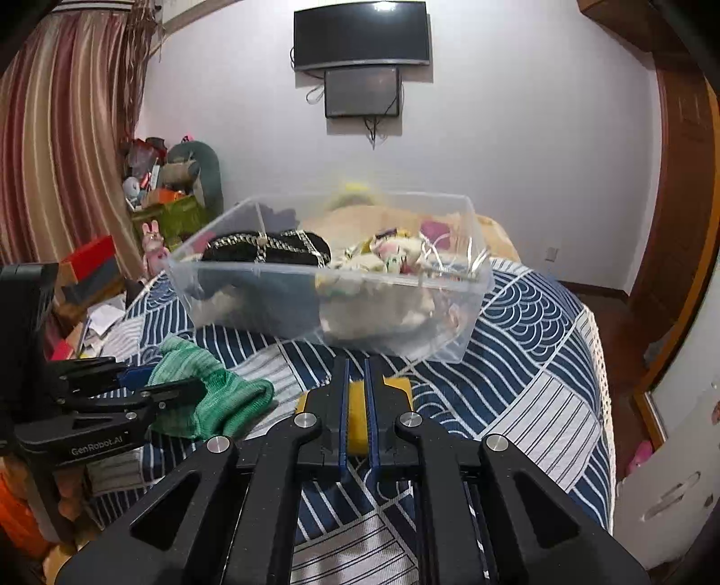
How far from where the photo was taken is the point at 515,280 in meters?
0.23

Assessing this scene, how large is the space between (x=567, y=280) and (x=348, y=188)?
1.60 metres

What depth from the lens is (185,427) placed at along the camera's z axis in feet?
0.50

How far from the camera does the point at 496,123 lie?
3.725 feet

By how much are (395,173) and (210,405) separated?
151.5cm

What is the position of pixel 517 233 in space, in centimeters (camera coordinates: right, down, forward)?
(100.8, -39.7, 144.6)

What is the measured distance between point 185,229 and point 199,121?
0.78 meters

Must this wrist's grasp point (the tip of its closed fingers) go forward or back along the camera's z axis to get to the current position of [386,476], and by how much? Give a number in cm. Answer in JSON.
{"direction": "back", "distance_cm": 6.3}

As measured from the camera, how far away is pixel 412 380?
18.2 centimetres

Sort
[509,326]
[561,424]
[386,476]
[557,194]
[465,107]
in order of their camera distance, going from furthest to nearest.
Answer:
[557,194] > [465,107] > [509,326] > [561,424] > [386,476]

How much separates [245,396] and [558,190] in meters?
1.82

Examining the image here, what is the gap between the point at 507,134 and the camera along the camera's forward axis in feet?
3.78

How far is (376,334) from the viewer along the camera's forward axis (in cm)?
18.9

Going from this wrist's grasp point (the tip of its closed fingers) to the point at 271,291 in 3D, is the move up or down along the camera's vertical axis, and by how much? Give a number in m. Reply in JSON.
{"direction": "up", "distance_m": 0.041}

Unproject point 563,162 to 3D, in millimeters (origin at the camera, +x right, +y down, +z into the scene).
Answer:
(1234, -797, 1126)

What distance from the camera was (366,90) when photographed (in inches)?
44.63

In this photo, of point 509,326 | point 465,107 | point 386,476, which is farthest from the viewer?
point 465,107

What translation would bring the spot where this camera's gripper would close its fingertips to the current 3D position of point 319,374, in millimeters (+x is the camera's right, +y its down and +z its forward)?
(-25, 18, 67)

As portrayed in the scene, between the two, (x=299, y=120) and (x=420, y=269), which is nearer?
(x=420, y=269)

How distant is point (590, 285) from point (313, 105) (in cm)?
220.3

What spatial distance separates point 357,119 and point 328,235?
1321 millimetres

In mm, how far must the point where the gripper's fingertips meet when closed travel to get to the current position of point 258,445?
65

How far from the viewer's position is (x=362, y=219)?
30.1cm

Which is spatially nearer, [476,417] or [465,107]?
[476,417]

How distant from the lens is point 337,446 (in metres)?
0.07

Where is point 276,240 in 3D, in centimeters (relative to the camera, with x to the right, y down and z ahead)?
(-6.4, -4.9, 22.5)
